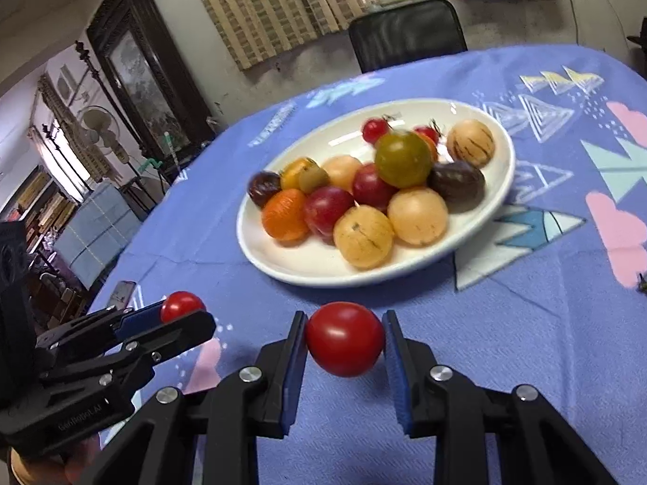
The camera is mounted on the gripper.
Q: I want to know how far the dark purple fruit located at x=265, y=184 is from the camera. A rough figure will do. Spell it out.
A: Eleven inches.
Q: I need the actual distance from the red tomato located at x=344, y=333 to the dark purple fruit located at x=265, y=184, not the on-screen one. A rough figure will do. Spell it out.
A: Eight inches.
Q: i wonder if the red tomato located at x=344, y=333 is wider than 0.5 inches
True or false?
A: True.
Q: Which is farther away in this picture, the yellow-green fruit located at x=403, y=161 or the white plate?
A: The white plate.
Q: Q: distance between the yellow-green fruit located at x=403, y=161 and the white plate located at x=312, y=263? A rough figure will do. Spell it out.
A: Four inches.
